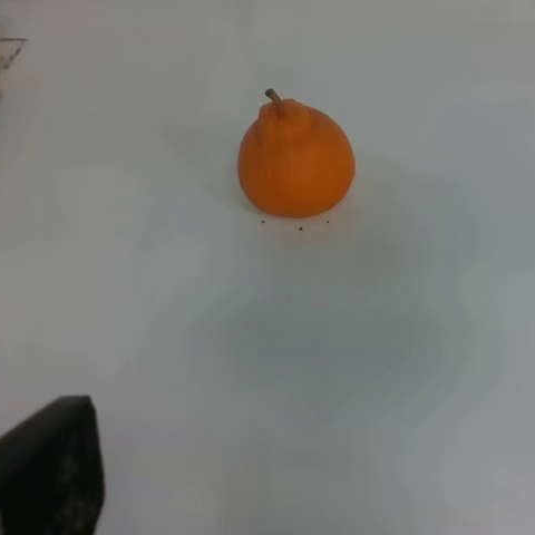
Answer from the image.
Is the orange located at (294, 163) positioned less than 200 millimetres from the arm's fingertips? Reply YES or NO.
Answer:
NO
